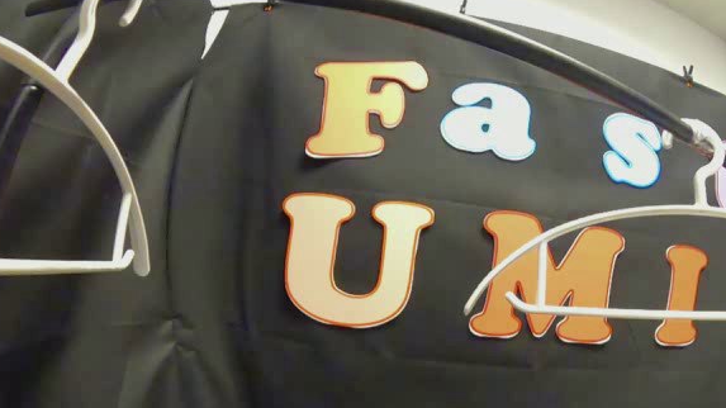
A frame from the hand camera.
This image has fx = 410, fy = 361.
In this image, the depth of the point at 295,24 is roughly 1065 millimetres.
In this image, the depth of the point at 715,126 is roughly 950 millimetres.
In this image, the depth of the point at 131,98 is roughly 779 millimetres.
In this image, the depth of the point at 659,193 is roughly 866 millimetres.
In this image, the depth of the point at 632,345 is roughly 745 millimetres.
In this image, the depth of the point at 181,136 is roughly 957 millimetres.
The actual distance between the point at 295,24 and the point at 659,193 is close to 1131 millimetres.
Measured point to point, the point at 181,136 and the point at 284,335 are 618 millimetres apart.
